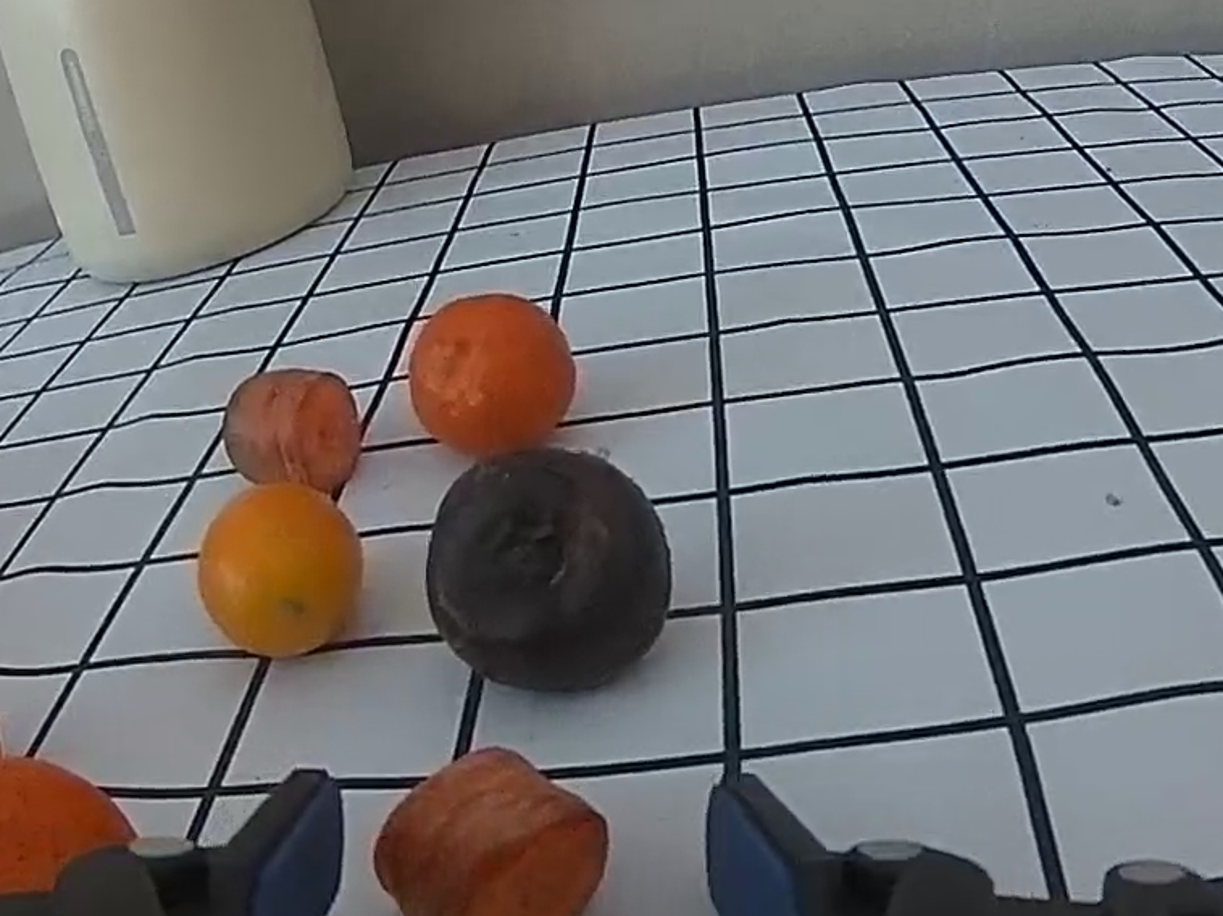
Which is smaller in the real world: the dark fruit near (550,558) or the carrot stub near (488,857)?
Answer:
carrot stub
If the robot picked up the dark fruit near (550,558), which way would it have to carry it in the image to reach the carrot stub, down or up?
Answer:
down
